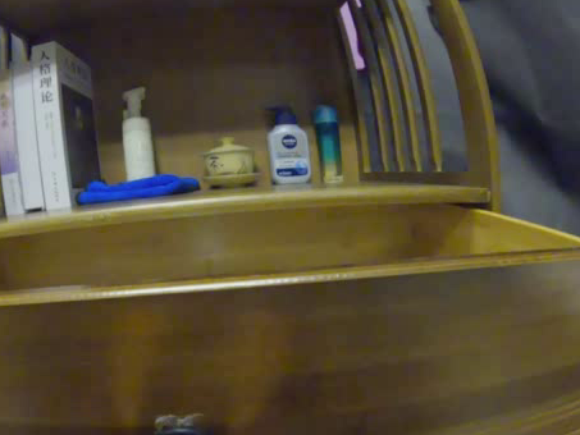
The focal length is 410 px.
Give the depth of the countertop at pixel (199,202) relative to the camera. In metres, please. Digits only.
0.314
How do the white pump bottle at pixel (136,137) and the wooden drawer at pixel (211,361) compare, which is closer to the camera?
wooden drawer
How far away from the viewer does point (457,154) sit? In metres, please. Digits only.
0.933
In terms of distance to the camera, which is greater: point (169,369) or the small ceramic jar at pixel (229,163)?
small ceramic jar at pixel (229,163)
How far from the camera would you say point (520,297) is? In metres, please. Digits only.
0.166
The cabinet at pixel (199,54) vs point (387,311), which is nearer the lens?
point (387,311)
